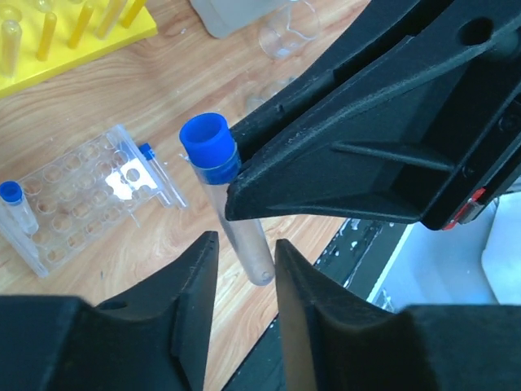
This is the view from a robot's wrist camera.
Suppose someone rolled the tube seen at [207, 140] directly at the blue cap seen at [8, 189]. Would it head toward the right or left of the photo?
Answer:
Left.
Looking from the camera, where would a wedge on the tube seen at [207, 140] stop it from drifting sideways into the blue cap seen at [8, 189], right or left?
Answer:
Left.
